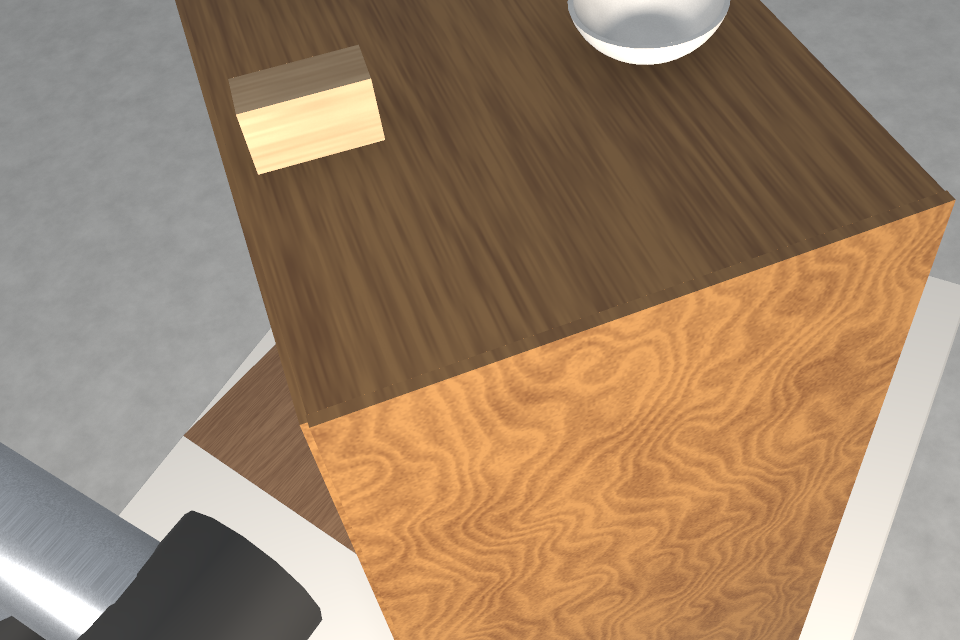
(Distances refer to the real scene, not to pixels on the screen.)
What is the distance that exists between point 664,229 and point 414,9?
0.23 meters

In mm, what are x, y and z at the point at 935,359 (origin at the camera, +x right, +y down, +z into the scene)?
(477, 41, 1077)

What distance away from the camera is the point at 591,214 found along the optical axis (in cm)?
48.8

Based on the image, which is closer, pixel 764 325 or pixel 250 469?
pixel 764 325

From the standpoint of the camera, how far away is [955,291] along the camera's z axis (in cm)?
112.9

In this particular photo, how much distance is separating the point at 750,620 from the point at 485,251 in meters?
0.46

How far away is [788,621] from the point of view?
2.729 feet

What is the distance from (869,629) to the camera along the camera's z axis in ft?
5.36

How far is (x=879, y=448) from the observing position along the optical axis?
40.09 inches

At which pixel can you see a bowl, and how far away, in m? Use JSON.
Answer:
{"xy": [647, 27], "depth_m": 0.567}

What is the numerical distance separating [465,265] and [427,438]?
82 millimetres

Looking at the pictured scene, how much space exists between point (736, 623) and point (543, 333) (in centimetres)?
44.8

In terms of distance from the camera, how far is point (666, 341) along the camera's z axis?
47.3 centimetres

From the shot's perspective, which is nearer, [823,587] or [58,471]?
[823,587]

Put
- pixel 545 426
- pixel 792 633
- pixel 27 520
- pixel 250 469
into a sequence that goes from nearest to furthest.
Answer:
pixel 27 520, pixel 545 426, pixel 792 633, pixel 250 469

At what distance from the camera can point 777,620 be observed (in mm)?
820

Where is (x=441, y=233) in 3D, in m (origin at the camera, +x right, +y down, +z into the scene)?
(-0.018, -0.041, 0.491)

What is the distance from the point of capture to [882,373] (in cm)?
57.0
